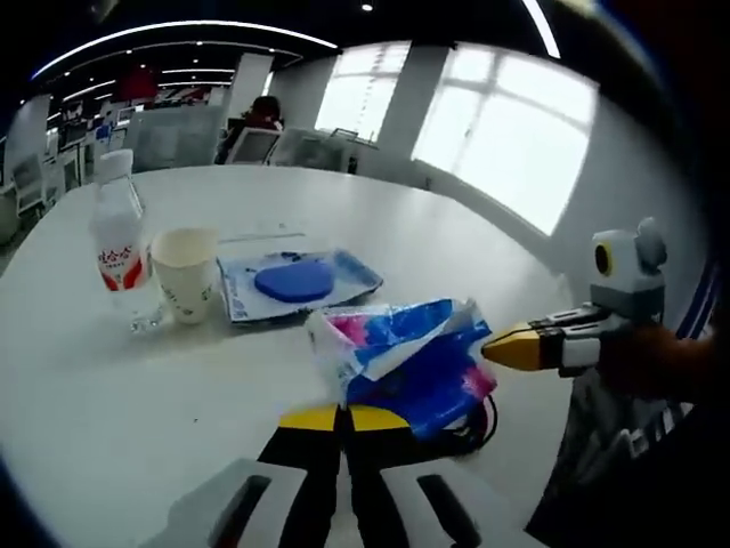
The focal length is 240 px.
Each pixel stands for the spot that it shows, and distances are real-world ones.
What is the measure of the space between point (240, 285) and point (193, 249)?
88 mm

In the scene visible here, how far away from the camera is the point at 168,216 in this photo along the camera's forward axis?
36.7 cm

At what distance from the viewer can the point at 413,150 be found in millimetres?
2428

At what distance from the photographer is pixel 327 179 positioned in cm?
77.6

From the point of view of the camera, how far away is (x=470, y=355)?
148 millimetres

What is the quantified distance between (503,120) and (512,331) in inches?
96.15

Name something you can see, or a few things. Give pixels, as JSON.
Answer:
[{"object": "cable", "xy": [477, 420]}, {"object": "table", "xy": [103, 388]}, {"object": "clear bottle", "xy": [118, 242]}]

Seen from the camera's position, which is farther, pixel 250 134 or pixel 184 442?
pixel 250 134

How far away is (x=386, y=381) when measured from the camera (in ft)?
0.39

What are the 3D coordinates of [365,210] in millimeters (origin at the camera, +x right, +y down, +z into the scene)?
(28, -206, 605)

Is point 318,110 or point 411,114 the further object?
point 318,110

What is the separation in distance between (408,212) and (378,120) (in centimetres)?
279.5

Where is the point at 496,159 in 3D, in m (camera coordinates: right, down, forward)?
(1.320, -1.215, 1.722)

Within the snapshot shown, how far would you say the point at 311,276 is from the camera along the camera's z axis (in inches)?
12.26

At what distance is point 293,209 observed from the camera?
501 millimetres

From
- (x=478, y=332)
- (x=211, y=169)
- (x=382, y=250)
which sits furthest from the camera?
(x=211, y=169)

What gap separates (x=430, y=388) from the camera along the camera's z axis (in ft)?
0.42

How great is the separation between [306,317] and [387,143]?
3.10 metres
